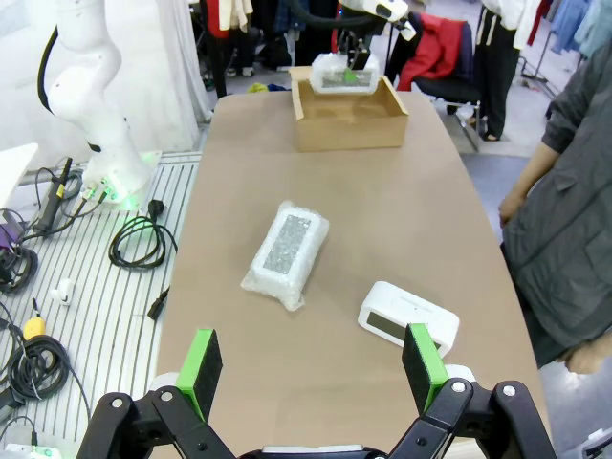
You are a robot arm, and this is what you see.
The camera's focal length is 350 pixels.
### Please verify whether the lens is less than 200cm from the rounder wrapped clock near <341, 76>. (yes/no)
Yes

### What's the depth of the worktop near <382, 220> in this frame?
About 63.7cm.

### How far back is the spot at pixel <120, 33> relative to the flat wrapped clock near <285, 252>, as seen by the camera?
That's about 84.9cm.

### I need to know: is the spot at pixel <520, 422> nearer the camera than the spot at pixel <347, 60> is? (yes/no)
Yes

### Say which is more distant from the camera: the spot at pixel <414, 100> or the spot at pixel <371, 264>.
The spot at pixel <414, 100>, I'd say.

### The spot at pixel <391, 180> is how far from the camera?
About 70.2cm.

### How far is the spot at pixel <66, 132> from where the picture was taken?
Around 174.9cm.

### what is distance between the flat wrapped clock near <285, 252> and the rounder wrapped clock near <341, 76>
Roughly 41.9cm.

